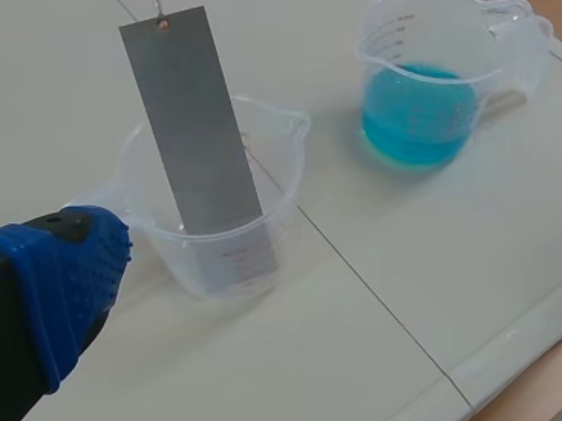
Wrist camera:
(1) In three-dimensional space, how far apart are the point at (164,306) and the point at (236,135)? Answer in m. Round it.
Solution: 0.11 m
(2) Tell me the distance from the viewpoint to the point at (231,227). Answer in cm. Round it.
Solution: 34 cm
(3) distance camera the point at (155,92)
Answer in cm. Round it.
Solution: 31 cm
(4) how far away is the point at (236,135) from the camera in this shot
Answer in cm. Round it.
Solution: 33 cm
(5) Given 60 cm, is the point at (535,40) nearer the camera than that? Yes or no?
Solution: yes
